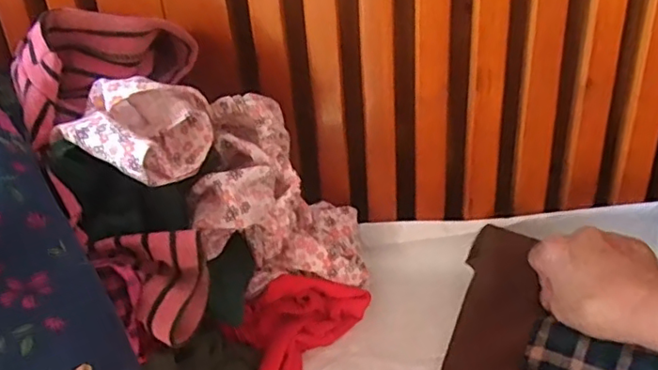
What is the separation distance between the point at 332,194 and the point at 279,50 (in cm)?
14.2

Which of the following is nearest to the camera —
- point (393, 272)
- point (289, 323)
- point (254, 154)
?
point (254, 154)

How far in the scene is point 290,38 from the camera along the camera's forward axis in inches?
19.31

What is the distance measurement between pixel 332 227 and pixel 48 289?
0.897ft

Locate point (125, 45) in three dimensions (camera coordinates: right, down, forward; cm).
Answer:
(-14.3, -9.8, 41.4)

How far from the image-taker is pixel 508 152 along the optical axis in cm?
52.2

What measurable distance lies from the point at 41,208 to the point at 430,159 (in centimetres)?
33.1

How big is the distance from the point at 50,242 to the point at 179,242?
73 mm

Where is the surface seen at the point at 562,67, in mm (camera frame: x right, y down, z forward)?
(190, -96, 481)

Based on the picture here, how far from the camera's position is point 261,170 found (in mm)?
409

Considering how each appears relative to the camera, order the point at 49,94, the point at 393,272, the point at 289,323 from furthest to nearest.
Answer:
the point at 393,272 → the point at 289,323 → the point at 49,94

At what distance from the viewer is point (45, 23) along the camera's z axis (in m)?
0.382

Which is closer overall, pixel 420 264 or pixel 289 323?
pixel 289 323

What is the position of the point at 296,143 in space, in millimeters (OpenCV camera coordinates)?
(-30, -38, 537)

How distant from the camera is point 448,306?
0.515 metres

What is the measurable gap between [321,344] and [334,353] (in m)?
0.015

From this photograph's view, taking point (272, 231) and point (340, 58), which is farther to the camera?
point (340, 58)

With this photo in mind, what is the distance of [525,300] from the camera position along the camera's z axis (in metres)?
0.479

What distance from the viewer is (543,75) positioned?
1.594 feet

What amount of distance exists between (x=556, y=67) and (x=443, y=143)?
0.364 ft

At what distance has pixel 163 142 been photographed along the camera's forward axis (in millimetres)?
396

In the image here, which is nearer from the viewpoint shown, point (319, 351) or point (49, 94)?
point (49, 94)

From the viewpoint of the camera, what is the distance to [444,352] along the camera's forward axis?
48.0cm
